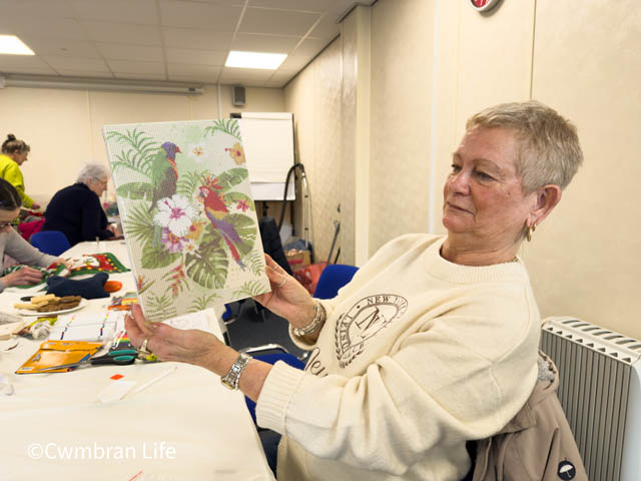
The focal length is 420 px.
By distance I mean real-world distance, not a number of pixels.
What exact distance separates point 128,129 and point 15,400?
2.72 ft

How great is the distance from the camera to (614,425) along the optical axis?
141cm

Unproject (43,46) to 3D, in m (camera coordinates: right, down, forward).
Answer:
(-3.00, -2.10, 4.60)

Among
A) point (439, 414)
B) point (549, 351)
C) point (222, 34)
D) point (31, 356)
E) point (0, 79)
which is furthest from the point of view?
point (0, 79)

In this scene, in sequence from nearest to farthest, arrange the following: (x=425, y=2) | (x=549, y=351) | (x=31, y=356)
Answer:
(x=31, y=356) < (x=549, y=351) < (x=425, y=2)

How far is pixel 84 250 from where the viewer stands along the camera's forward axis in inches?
135

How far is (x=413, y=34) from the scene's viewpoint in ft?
9.97

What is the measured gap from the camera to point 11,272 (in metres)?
2.29

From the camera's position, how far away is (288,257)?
17.4 feet

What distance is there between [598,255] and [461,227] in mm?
1052

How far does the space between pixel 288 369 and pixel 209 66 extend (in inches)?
216

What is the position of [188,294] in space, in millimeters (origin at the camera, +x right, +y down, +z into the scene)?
(-273, 111, 878)

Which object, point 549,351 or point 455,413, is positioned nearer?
point 455,413

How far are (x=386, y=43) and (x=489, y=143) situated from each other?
2921 millimetres

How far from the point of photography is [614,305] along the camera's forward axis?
162 cm

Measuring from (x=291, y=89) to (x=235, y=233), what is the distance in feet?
19.3

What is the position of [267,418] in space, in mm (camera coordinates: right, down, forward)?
(-97, 327, 781)

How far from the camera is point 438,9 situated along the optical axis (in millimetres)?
2727

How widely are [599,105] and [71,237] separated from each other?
3.97 m

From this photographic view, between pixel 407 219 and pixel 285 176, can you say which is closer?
pixel 407 219

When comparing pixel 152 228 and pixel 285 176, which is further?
pixel 285 176

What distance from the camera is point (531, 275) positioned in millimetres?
2031

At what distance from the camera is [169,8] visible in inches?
141
